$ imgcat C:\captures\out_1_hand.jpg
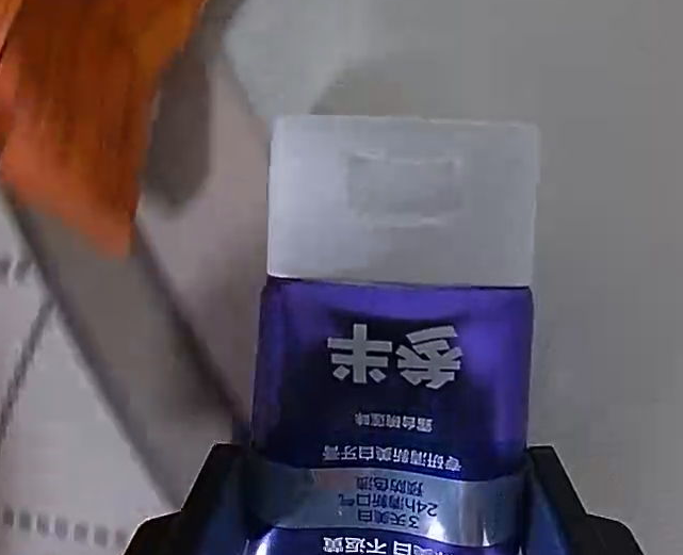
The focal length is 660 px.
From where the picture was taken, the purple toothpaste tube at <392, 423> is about 9.9 cm away.
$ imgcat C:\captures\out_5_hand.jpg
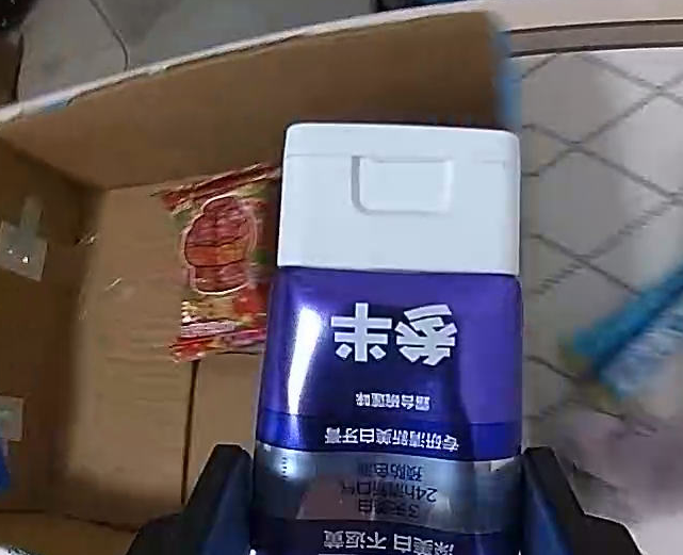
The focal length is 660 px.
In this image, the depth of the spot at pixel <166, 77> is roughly 32.2 cm.
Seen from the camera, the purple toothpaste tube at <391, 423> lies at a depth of 10.7 cm.
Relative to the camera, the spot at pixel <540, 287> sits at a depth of 33.2 cm.
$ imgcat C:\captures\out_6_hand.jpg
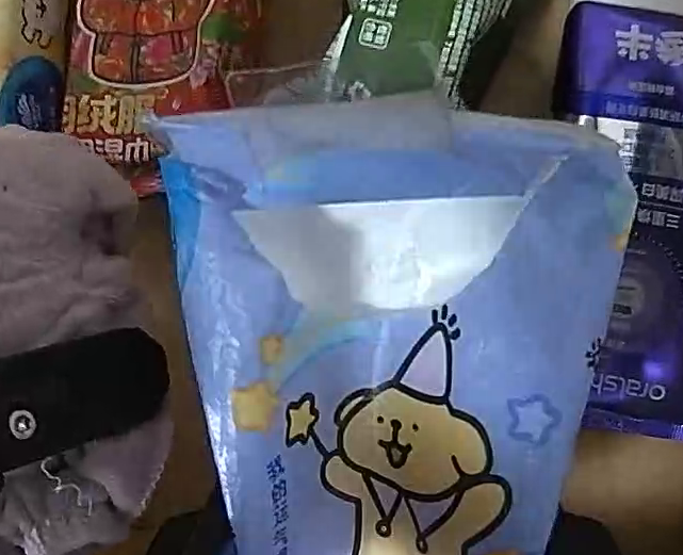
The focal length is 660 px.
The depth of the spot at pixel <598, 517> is 17.4 cm.
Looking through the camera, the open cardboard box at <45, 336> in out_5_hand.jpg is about 42.0 cm away.
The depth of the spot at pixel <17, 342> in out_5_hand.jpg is 40.0 cm.
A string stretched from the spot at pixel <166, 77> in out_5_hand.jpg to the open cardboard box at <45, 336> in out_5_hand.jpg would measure 20.8 cm.
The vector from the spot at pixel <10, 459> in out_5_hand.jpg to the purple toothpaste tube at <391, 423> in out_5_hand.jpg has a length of 37.5 cm.
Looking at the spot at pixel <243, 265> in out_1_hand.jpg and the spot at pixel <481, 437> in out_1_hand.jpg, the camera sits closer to the spot at pixel <481, 437> in out_1_hand.jpg.
